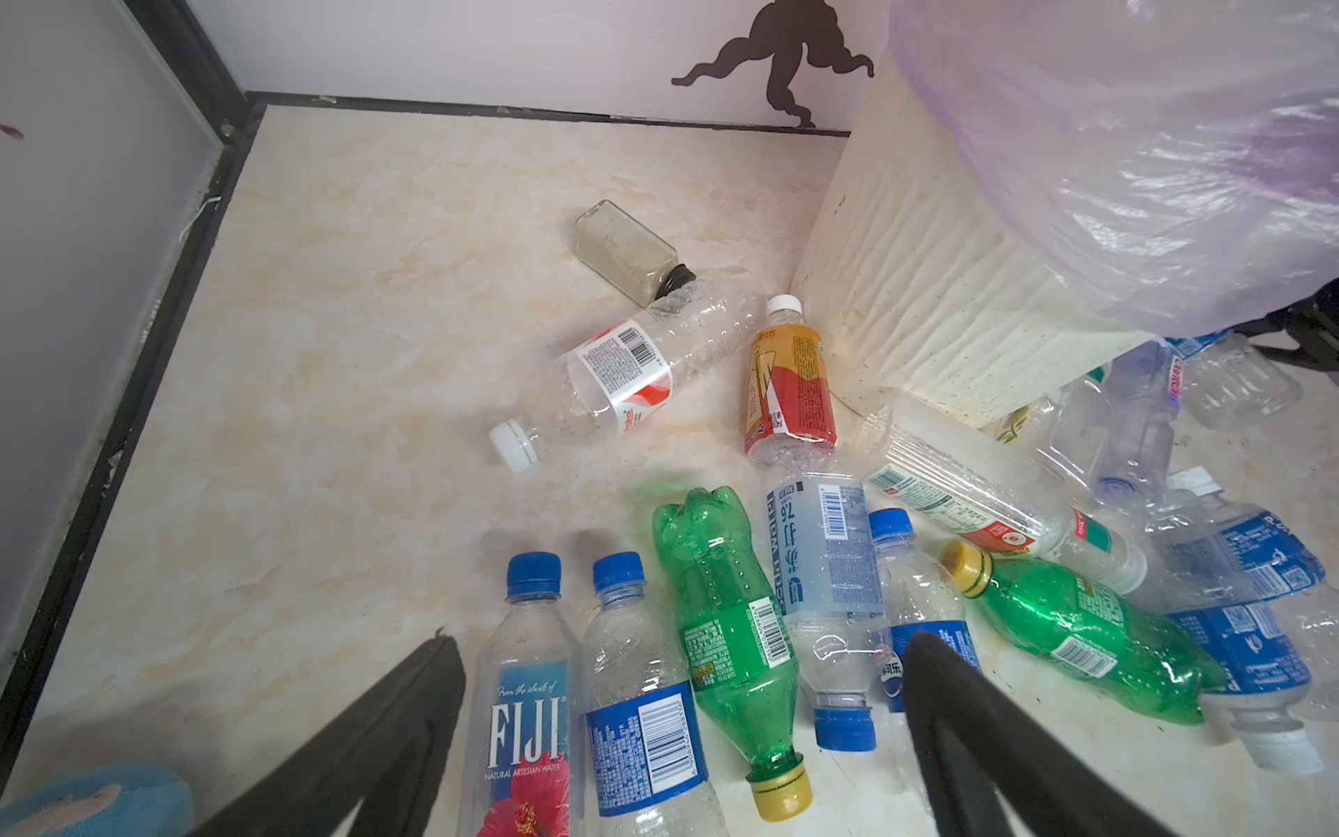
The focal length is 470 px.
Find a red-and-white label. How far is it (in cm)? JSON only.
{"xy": [621, 356], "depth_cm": 31.0}
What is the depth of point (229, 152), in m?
0.453
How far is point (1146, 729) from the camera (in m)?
0.316
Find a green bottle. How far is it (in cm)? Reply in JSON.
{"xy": [732, 632], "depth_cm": 24.8}
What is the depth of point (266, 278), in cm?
36.2
